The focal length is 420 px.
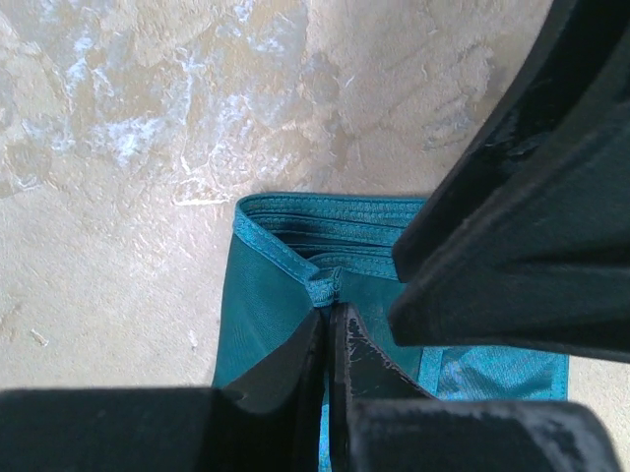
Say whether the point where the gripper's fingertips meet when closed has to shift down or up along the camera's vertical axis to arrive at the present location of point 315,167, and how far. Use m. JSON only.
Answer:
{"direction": "up", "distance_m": 0.055}

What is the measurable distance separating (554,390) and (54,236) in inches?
9.06

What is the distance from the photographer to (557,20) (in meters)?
0.099

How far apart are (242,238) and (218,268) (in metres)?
0.021

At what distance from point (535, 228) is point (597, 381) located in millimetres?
152

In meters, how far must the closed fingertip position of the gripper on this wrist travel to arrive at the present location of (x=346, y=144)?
0.070

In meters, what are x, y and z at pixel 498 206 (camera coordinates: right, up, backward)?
(0.039, 0.006, -0.086)

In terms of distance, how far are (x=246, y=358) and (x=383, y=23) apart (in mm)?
152

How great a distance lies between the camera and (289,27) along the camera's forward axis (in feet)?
0.549

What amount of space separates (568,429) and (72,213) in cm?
20.5

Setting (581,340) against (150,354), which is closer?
(581,340)

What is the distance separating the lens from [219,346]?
0.655 feet

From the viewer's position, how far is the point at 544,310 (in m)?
0.094

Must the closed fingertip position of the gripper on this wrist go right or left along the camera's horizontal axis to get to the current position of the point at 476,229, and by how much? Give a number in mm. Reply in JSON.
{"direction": "right", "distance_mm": 28}

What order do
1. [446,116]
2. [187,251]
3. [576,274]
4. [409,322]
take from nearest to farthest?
1. [576,274]
2. [409,322]
3. [446,116]
4. [187,251]

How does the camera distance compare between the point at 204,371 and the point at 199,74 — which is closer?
the point at 199,74

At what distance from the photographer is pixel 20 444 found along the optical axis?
1.32 inches

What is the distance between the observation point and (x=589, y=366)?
0.185m

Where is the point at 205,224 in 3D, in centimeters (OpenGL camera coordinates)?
(-4.7, 0.5, -18.8)

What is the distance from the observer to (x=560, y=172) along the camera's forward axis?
0.075 m

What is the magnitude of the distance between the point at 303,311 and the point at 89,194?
104 millimetres

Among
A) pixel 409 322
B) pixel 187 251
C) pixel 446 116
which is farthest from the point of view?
pixel 187 251

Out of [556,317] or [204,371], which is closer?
[556,317]

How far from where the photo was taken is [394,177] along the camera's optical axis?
0.176 m

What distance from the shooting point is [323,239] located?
18.3 cm

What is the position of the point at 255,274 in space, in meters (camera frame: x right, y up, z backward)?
(-0.025, -0.016, -0.182)

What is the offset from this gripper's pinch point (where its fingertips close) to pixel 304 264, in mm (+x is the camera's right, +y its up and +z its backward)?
(-11, 15, -25)
